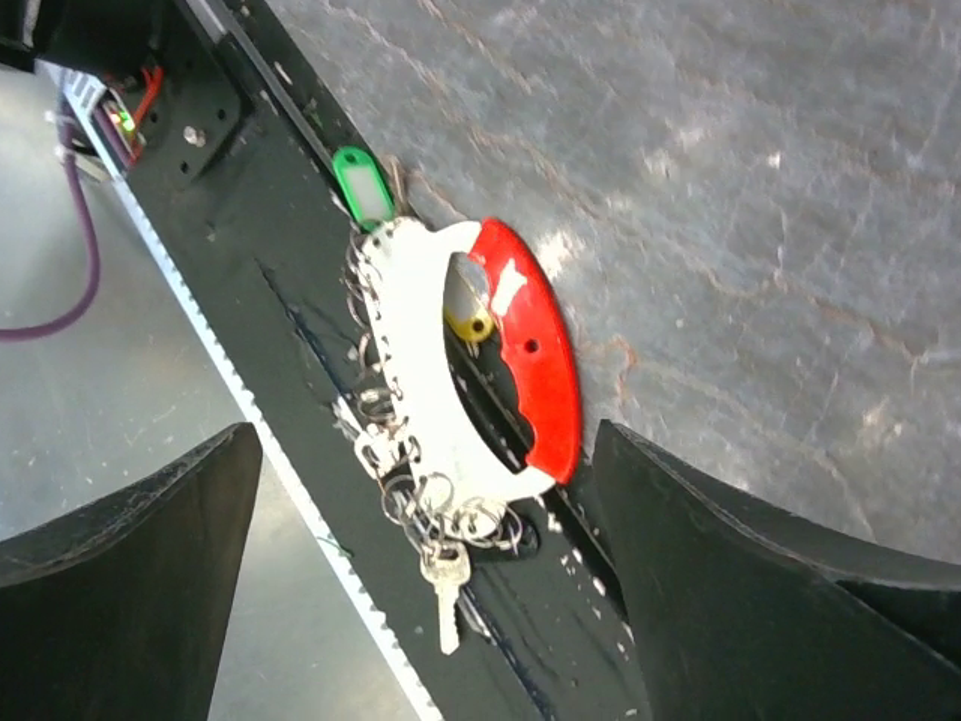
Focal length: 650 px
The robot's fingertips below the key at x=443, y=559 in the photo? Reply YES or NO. NO.
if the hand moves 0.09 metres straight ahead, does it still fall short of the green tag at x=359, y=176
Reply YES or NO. YES
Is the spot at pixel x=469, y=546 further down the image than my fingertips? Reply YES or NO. YES.
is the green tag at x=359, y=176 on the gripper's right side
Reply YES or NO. NO
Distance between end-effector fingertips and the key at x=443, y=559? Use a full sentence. The distance from the fingertips to the key at x=443, y=559 is 0.175 metres.
